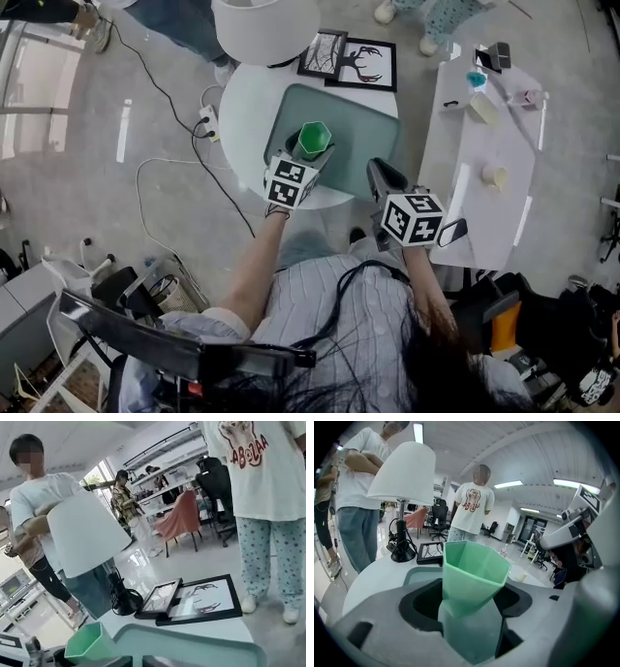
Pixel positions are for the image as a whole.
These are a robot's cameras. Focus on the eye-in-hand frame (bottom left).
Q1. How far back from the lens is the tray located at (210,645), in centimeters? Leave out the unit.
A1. 23.2

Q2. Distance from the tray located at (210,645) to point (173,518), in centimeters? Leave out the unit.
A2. 205.5

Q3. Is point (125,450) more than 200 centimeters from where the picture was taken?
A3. Yep

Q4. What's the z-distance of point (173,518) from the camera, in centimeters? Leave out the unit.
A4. 220.3

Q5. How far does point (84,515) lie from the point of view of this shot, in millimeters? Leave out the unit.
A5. 336

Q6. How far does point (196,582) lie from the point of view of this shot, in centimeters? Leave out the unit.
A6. 43.2

